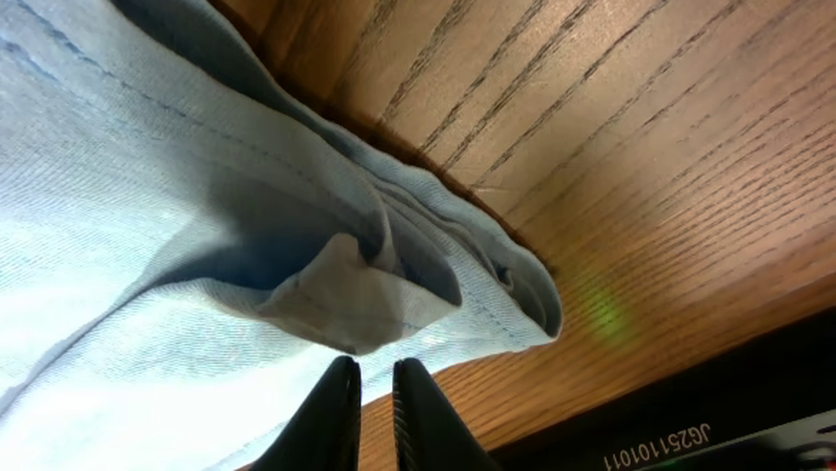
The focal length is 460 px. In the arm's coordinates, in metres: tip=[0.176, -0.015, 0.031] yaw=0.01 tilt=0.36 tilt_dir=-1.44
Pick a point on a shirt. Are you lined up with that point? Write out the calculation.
Shirt: at (93, 201)
Going straight down, the gripper lands at: (370, 288)
Offset right in the picture ≈ -0.061 m
Offset up in the picture ≈ 0.022 m
Picture right, in the arm's axes = (cos(yaw), sin(yaw)) = (cos(0.01), sin(0.01)) = (1.000, 0.010)
Picture up, in the arm's axes = (-sin(yaw), cos(yaw)) = (-0.010, 1.000)
Move = offset right × picture right + offset up × picture up = -0.061 × (1.000, 0.010) + 0.022 × (-0.010, 1.000) = (-0.061, 0.021) m
New position = tip + move = (0.176, -0.015) + (-0.061, 0.021) = (0.115, 0.006) m
Distance to move = √((-0.061)² + 0.021²) = 0.065 m
Lined up (within 0.02 m)? 0.065 ≥ 0.02, so no
